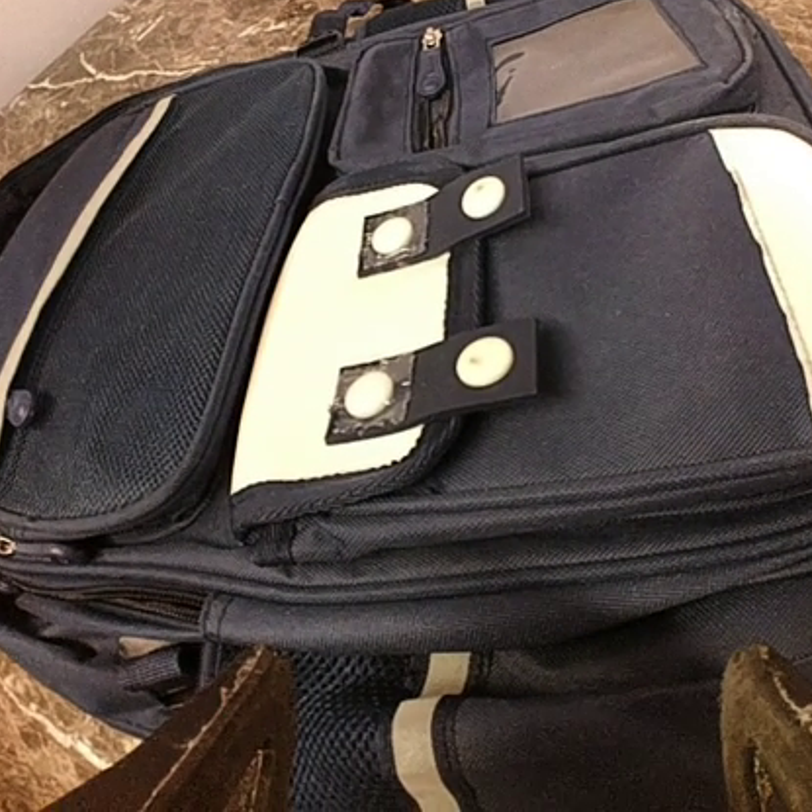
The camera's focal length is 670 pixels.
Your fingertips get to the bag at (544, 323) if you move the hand 0 inches right, 1 inch up and 4 inches forward.
